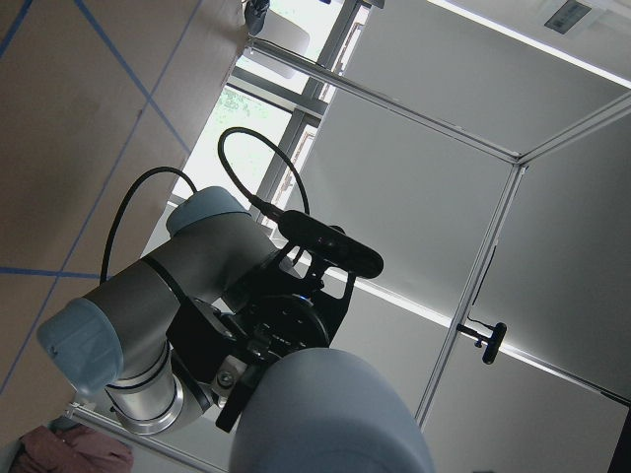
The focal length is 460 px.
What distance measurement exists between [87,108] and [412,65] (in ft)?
7.507

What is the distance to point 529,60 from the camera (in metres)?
2.691

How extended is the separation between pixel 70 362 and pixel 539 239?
273.7cm

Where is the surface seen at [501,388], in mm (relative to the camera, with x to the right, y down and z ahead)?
(1054, 854, 2596)

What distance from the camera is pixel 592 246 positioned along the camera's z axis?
8.777 feet

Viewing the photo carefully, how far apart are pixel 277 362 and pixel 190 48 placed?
964 millimetres

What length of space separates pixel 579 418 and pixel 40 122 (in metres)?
2.972

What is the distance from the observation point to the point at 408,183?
264.9 cm

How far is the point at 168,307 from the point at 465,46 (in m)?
2.748

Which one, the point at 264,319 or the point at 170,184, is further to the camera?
the point at 170,184

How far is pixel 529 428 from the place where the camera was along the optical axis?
2.592 meters

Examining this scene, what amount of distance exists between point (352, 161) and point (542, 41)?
1.324m

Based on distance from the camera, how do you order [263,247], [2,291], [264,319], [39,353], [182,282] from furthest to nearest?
[39,353] → [2,291] → [263,247] → [182,282] → [264,319]

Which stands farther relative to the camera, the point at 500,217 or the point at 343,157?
the point at 343,157

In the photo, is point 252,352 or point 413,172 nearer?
point 252,352

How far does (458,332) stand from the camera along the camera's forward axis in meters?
1.340

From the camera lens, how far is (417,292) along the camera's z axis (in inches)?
103.11

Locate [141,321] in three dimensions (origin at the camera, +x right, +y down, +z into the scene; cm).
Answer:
(-15.8, 7.6, 41.6)

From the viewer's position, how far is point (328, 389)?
0.701 feet

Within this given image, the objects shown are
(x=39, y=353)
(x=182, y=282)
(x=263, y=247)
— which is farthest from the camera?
(x=39, y=353)

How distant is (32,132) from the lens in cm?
65.1

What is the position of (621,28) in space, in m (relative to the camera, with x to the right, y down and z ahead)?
(1.609, -1.108, 2.387)

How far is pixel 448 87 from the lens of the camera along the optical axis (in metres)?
2.677
